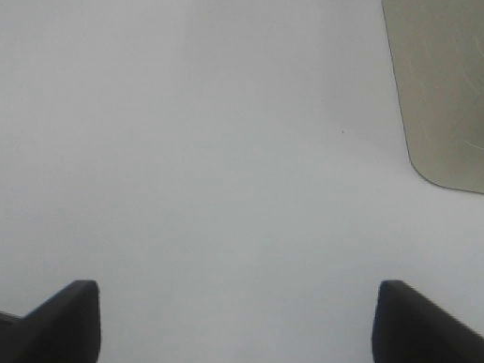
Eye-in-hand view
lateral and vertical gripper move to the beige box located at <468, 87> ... 18.2 centimetres right / 1.7 centimetres up
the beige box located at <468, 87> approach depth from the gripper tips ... 26.3 centimetres
